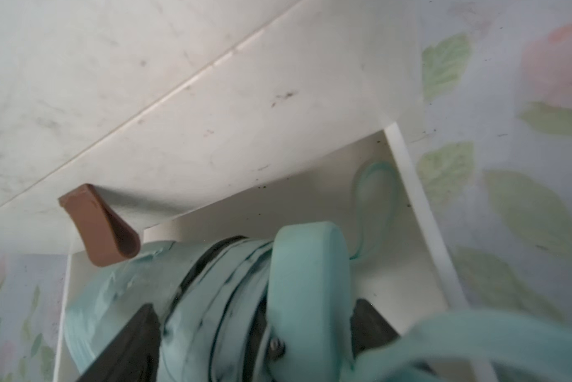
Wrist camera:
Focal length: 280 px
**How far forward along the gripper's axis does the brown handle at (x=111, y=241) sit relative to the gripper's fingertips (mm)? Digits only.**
23

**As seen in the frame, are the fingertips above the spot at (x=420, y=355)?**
yes

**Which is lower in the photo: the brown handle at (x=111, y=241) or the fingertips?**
the fingertips

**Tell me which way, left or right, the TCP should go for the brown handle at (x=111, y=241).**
left

